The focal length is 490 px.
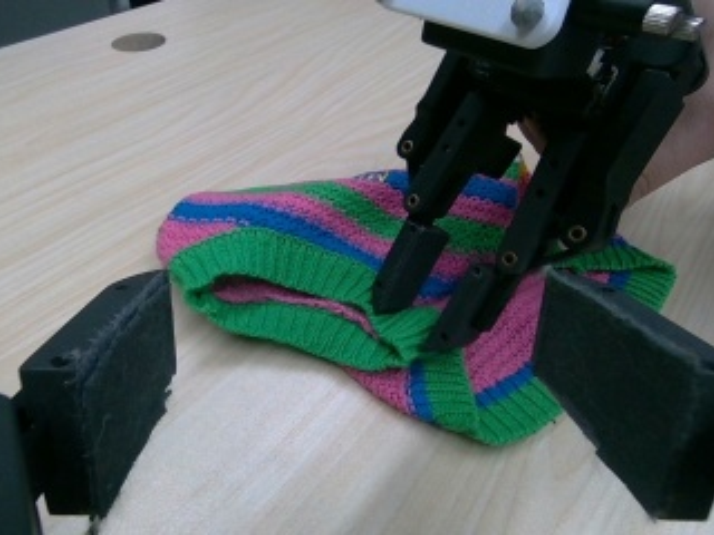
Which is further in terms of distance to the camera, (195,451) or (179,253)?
(179,253)

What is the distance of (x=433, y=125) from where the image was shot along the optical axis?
0.20 meters

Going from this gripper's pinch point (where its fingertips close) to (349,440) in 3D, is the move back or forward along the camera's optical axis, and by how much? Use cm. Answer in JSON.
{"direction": "forward", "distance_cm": 6.9}

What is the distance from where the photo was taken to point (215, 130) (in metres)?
0.34

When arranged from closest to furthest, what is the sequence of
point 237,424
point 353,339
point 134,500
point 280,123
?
point 134,500
point 237,424
point 353,339
point 280,123

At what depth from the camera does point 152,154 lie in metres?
0.31

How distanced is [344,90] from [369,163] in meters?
0.10

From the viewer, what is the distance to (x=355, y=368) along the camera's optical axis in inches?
7.89

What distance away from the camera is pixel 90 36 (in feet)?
1.47

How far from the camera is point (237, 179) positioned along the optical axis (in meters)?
0.29

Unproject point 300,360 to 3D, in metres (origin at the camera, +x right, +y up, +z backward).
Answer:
(-0.025, -0.040, -0.206)

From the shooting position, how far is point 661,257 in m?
0.27

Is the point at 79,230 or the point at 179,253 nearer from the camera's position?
the point at 179,253

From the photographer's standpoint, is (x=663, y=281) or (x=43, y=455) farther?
(x=663, y=281)

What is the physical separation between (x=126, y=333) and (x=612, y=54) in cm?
15.7

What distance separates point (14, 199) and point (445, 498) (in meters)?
0.28

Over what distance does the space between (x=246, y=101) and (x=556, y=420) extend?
302 millimetres

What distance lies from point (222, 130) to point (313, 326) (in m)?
0.19

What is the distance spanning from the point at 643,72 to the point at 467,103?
2.32 inches

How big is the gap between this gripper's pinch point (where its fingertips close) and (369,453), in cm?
9.1

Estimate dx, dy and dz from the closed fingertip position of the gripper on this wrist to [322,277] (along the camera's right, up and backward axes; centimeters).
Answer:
(-1.5, 0.3, -10.1)

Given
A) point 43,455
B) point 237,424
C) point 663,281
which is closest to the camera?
point 43,455

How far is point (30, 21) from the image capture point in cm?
138.0

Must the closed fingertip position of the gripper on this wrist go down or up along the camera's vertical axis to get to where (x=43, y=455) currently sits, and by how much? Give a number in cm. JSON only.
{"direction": "down", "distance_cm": 1.8}

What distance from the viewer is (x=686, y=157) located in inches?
7.57

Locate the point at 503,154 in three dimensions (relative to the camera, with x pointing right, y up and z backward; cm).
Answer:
(6.5, 5.1, -22.4)

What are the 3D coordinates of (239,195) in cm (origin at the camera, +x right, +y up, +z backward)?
(-5.5, 3.4, -22.4)
